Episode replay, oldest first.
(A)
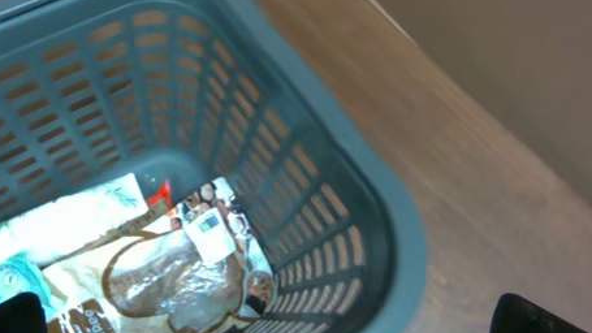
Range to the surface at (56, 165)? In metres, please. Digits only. 0.396
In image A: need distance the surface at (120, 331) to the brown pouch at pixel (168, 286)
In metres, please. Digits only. 0.058
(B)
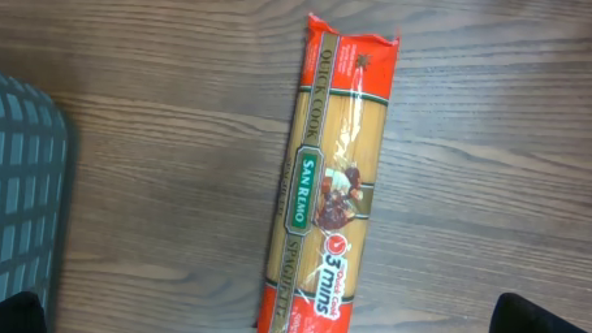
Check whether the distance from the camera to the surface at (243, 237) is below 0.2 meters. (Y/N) N
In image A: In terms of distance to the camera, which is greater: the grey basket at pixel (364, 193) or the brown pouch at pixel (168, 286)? brown pouch
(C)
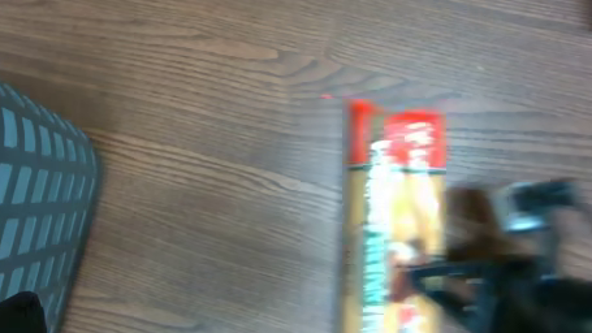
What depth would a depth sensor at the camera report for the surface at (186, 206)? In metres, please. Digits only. 0.424
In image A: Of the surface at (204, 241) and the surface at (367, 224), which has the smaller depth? surface at (367, 224)
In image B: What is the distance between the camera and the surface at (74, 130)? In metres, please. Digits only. 0.419
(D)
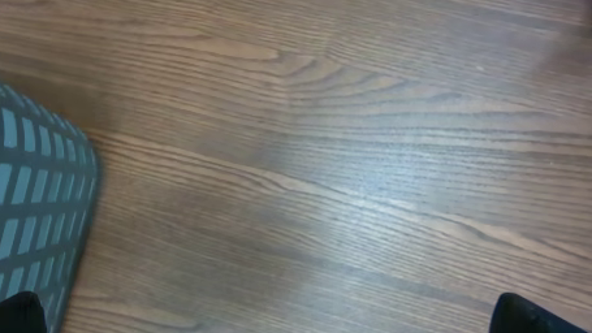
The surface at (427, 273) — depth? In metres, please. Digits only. 0.420
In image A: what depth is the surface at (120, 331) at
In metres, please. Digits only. 0.375
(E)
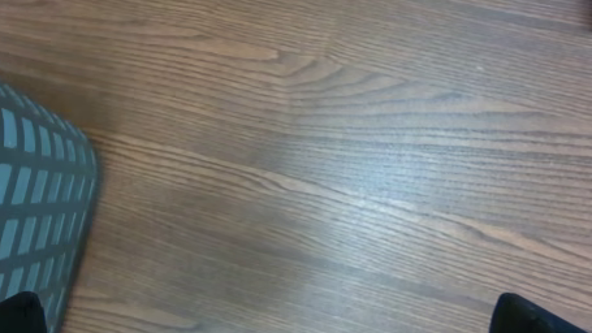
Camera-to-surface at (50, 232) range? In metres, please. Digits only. 0.311
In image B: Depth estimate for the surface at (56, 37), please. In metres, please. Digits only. 0.418
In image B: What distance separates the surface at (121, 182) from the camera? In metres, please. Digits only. 0.418
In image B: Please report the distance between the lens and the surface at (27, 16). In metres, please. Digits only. 0.419
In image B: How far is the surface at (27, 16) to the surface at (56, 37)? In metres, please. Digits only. 0.040
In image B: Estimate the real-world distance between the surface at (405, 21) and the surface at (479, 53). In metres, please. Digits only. 0.075
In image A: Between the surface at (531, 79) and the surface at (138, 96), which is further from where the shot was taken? surface at (531, 79)
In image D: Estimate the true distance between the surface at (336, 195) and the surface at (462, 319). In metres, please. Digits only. 0.168
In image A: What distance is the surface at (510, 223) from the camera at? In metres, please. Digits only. 0.605
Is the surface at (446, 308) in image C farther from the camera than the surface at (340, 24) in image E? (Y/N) N
